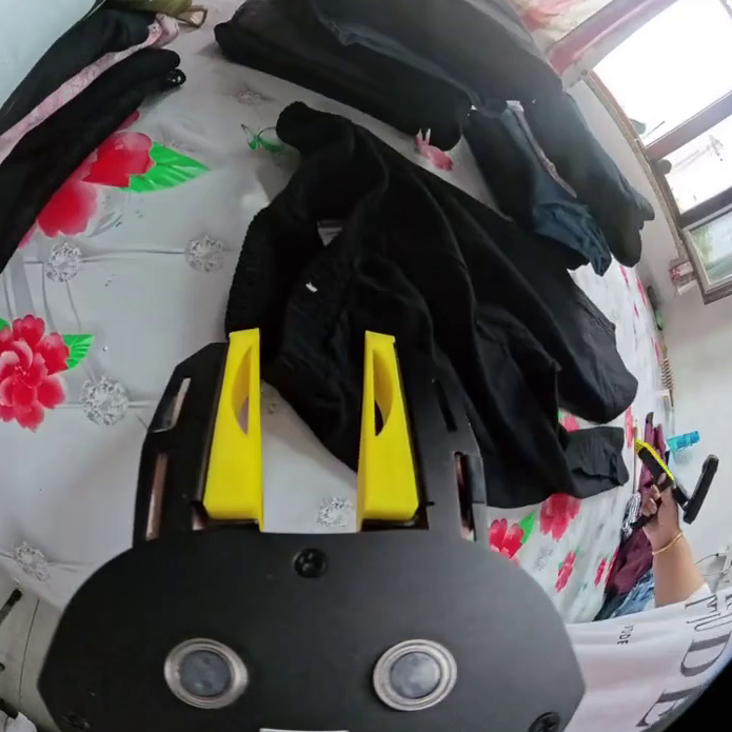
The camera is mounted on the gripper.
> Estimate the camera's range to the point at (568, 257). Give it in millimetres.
464 mm from the camera.
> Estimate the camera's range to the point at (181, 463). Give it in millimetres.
64 mm from the camera.
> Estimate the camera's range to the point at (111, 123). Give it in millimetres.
124 mm from the camera.
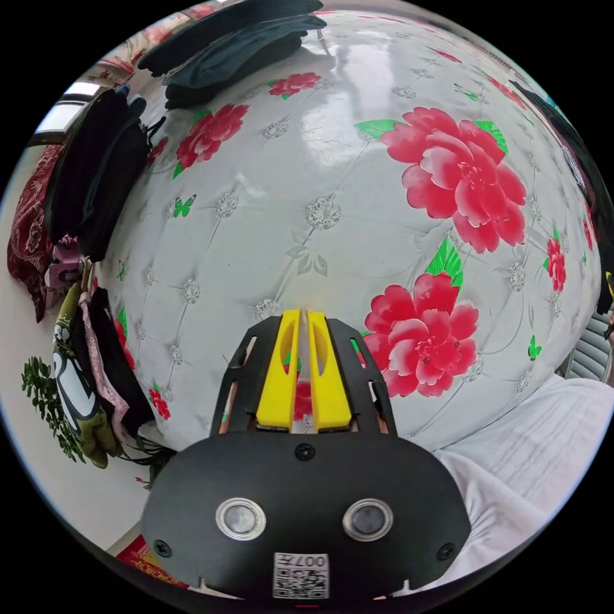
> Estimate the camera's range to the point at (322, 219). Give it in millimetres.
155 mm from the camera.
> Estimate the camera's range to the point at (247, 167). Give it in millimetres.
163 mm from the camera.
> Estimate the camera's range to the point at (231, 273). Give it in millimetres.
184 mm from the camera.
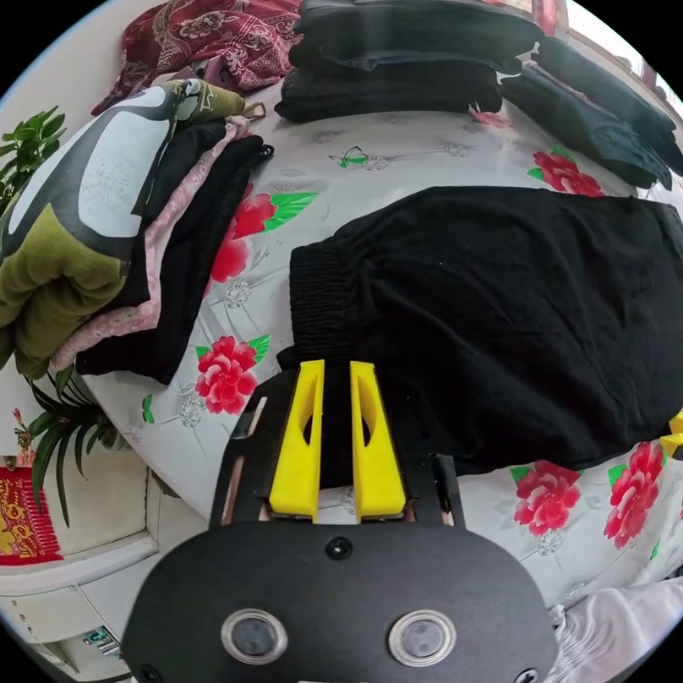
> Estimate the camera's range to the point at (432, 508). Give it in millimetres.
55 mm from the camera.
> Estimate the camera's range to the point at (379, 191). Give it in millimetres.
223 mm from the camera.
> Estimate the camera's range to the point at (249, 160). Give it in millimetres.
247 mm from the camera.
